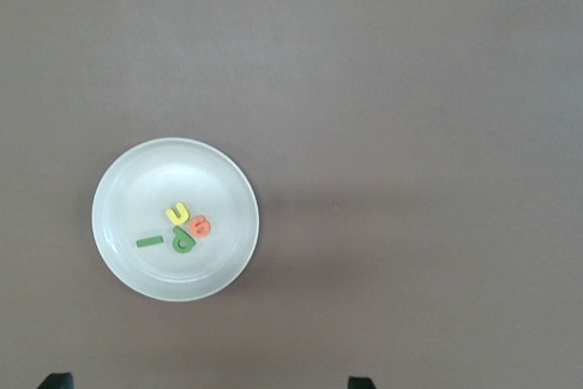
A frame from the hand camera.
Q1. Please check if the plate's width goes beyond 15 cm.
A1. Yes

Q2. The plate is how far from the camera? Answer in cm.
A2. Around 56.8 cm

